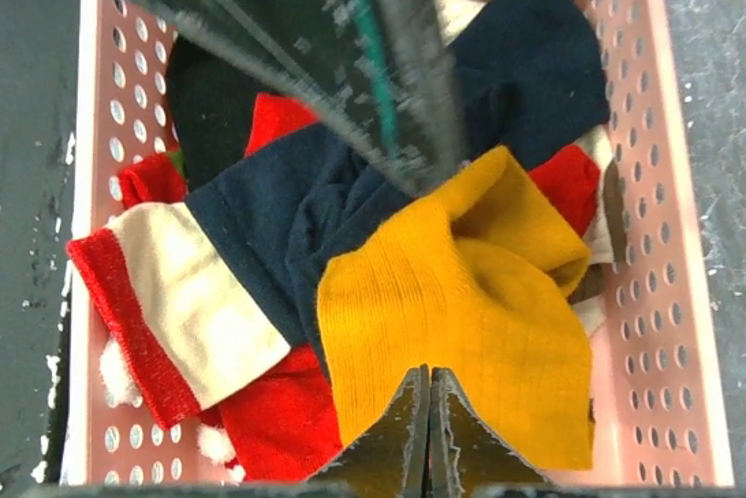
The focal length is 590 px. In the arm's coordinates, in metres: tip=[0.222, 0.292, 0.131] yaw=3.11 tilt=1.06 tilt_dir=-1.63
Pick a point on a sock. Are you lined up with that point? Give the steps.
Sock: pixel (446, 296)
Going straight down, the gripper lands at: (422, 394)
Gap right in the picture ≈ 0.005 m
Gap up in the picture ≈ 0.025 m
Picture right, in the arm's axes = (cos(yaw), sin(yaw)) = (cos(3.11), sin(3.11)) = (-1.000, 0.032)
Picture up, in the arm's axes = (-sin(yaw), cos(yaw)) = (-0.032, -1.000)
Move = gap right × picture right + gap up × picture up = 0.005 × (-1.000, 0.032) + 0.025 × (-0.032, -1.000) = (-0.006, -0.025) m
Target = tip + move = (0.222, 0.292) + (-0.006, -0.025) = (0.216, 0.267) m
Length of the move = √((-0.006)² + (-0.025)²) = 0.026 m
Lined up (within 0.02 m)? 0.026 ≥ 0.02, so no
